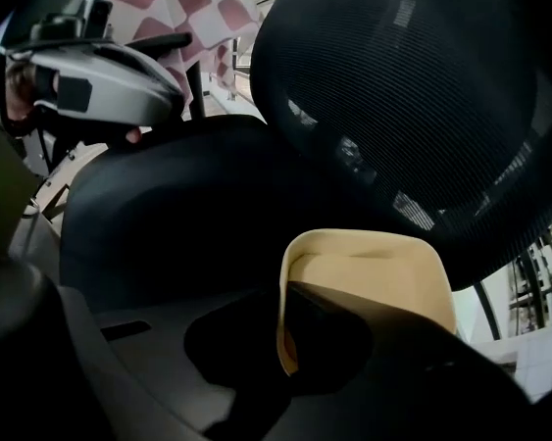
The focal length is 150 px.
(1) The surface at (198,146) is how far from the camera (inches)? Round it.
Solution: 8 in.
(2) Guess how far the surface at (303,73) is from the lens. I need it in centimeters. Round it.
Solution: 16 cm.
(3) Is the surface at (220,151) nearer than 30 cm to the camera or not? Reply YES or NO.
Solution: YES.
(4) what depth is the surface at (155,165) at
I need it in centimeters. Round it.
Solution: 19 cm.
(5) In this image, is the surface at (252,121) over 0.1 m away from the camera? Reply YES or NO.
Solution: YES.
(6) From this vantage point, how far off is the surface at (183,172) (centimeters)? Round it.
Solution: 19 cm.
